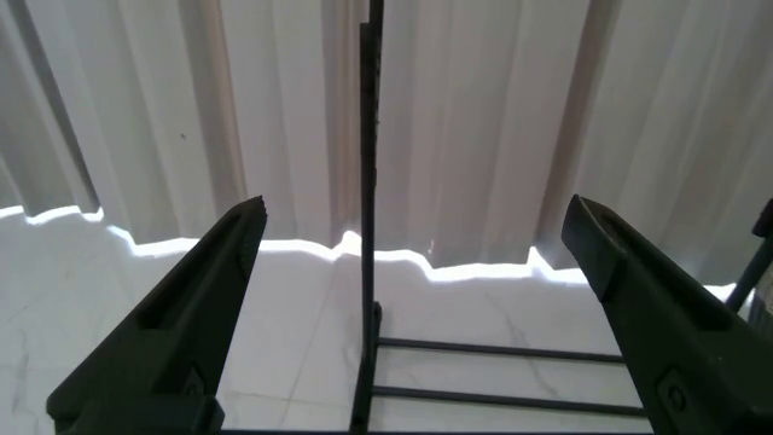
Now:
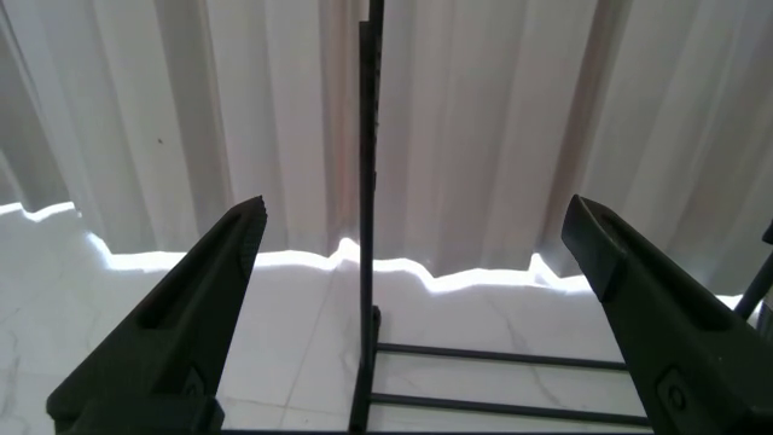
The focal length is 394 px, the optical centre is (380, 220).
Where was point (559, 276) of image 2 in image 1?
[555, 268]
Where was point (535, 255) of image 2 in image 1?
[532, 248]
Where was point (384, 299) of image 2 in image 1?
[386, 290]
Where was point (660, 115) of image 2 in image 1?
[653, 112]
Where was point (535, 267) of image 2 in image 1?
[533, 260]
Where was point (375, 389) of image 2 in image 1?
[376, 382]
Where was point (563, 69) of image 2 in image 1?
[559, 67]
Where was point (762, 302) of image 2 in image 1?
[753, 293]
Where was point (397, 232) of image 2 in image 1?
[399, 225]
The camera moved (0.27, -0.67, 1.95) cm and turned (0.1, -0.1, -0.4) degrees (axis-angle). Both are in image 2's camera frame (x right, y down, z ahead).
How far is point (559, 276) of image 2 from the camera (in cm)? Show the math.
Same point in image 1: (555, 268)
Lens distortion: small
Without the rotation = (555, 268) rotated by (-0.1, 0.1, 0.4) degrees = (556, 270)
Disparity in y = 270 − 276 = -6 px, too small to triangulate
Depth ≈ 111.3 cm
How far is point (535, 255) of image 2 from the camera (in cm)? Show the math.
Same point in image 1: (532, 248)
Lens distortion: small
Without the rotation = (532, 248) rotated by (-0.1, 0.1, 0.4) degrees = (533, 250)
Disparity in y = 250 − 255 = -5 px, too small to triangulate
Depth ≈ 111.0 cm
